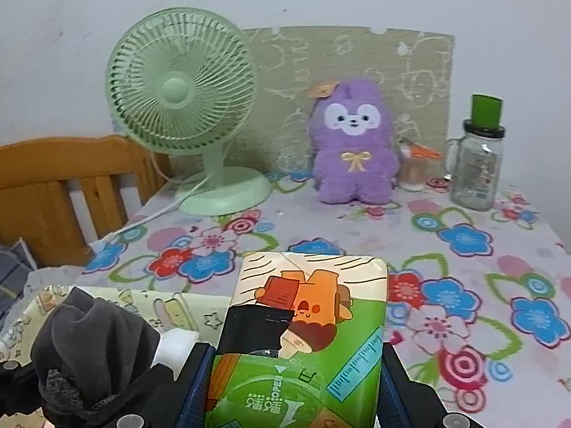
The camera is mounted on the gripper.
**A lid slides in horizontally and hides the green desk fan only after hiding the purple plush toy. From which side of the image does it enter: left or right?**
Right.

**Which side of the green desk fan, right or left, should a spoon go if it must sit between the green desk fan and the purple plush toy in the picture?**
Right.

